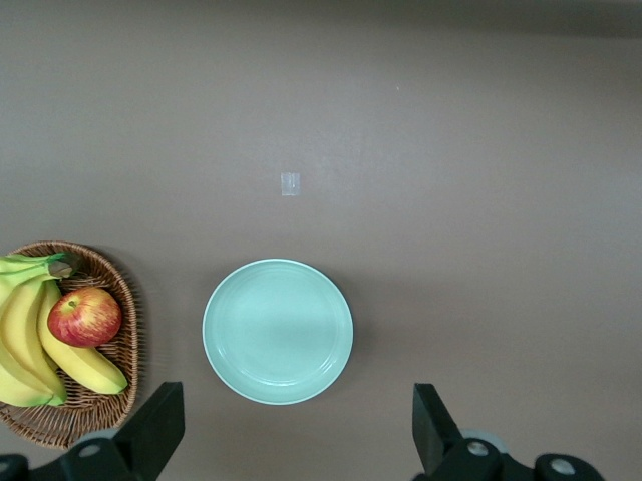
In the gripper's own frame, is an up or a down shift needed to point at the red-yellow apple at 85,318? Move the gripper down.
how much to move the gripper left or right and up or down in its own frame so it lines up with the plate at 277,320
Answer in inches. Move 2.1 inches to the left and 2.8 inches down.
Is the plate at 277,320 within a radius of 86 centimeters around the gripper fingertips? yes
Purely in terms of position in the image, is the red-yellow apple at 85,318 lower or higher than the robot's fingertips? The red-yellow apple at 85,318 is higher in the image.
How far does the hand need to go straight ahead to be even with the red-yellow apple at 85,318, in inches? 11.6 inches along the approach axis.
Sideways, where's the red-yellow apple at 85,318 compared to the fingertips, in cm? Something like 27.6 centimeters to the left.
